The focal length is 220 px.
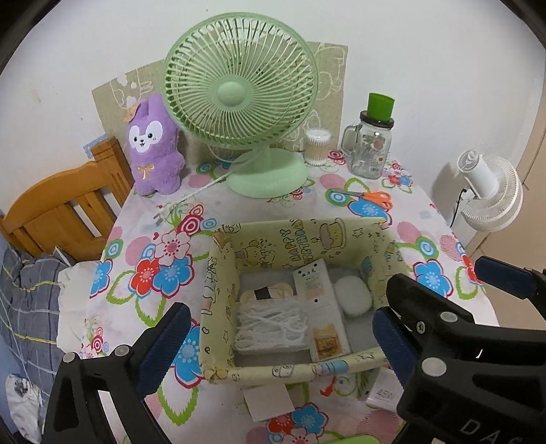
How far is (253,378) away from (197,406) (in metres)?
0.134

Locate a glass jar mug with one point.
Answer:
(372,146)

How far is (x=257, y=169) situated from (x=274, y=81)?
225 millimetres

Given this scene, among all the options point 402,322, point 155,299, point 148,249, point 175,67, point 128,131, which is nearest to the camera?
point 402,322

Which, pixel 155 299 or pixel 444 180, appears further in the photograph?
pixel 444 180

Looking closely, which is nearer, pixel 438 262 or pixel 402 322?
pixel 402 322

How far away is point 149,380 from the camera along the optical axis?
0.057 meters

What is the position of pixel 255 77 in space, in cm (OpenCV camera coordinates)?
(-2.2, -17.3, 22.1)

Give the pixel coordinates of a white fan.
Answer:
[492,192]

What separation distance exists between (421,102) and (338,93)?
262mm

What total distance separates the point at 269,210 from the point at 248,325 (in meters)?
0.219

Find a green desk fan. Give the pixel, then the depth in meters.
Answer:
[242,99], 0.241 meters

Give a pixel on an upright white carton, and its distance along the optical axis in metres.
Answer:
(320, 306), 0.229 metres

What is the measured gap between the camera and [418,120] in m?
0.488

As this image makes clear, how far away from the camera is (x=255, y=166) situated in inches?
17.20

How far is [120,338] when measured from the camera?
0.751 feet

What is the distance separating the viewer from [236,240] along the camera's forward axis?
244 millimetres

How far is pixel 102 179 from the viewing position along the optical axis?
0.452 m

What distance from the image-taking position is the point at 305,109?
27.8 cm

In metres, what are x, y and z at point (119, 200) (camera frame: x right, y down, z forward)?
(-0.434, -0.070, 0.509)

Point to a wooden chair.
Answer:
(64, 213)

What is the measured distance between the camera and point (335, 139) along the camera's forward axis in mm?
527

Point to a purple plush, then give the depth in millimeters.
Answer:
(155, 146), 383 millimeters
